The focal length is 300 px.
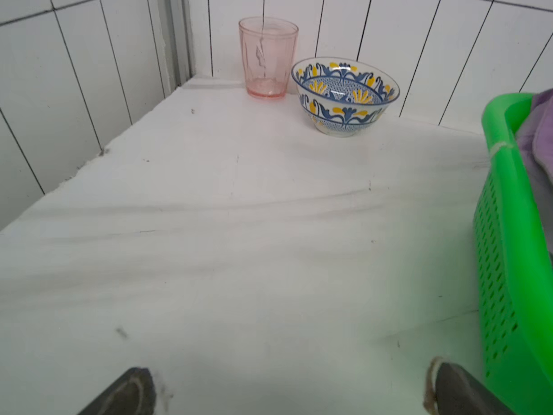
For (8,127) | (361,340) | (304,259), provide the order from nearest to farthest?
(361,340)
(304,259)
(8,127)

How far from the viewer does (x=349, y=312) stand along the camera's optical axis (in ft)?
0.645

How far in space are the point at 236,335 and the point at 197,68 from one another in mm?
394

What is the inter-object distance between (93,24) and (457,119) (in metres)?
0.454

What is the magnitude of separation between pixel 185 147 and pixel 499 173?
253 mm

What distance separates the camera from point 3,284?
181mm

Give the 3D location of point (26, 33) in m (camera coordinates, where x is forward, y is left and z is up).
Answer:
(0.267, 0.223, 0.145)

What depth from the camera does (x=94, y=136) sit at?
346mm

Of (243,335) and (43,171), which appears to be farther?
(43,171)

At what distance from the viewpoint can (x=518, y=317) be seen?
0.110 metres

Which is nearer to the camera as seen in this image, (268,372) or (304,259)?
(268,372)

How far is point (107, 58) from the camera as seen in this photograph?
349 mm

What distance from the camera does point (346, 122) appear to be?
34.6 cm

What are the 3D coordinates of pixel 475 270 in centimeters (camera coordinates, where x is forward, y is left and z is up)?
(23.2, -15.2, -4.5)

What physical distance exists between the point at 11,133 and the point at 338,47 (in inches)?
14.34

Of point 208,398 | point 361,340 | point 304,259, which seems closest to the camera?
point 208,398

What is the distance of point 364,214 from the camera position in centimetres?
26.0

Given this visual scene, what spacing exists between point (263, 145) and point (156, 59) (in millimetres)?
231

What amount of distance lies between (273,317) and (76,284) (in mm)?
123

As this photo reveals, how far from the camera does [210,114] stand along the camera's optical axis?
0.356 m

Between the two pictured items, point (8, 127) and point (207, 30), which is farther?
point (207, 30)

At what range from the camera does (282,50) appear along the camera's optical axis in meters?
0.371

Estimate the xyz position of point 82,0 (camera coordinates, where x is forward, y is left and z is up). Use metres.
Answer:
(0.314, 0.204, 0.204)
